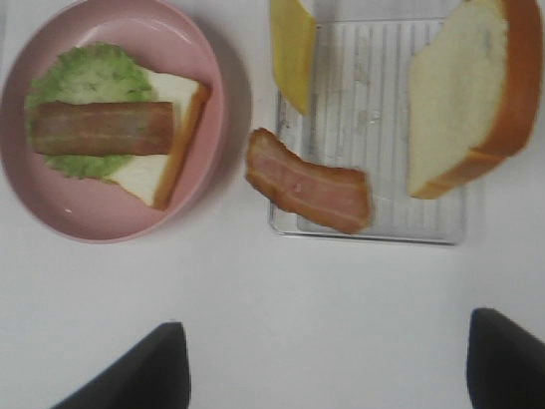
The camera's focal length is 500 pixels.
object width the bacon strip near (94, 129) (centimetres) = 4.3
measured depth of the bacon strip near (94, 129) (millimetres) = 402
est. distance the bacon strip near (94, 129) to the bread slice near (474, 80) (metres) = 0.295
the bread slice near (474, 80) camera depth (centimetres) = 27.4
